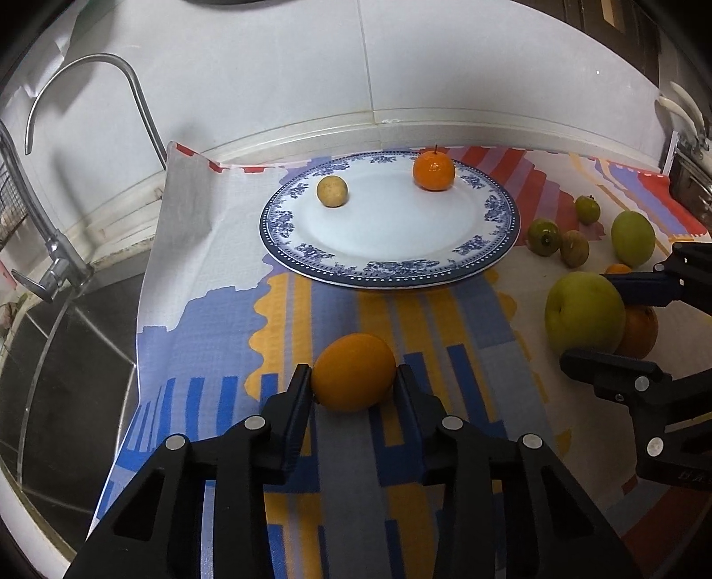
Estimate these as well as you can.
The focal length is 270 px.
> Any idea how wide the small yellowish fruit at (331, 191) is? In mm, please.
28 mm
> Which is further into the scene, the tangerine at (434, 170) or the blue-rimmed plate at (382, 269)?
the tangerine
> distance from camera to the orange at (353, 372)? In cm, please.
10.5 cm
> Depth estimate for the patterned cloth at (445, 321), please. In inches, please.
5.7 in
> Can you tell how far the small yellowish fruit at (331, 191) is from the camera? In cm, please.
21.8 cm
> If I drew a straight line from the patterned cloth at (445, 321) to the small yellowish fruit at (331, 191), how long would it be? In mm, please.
145 mm
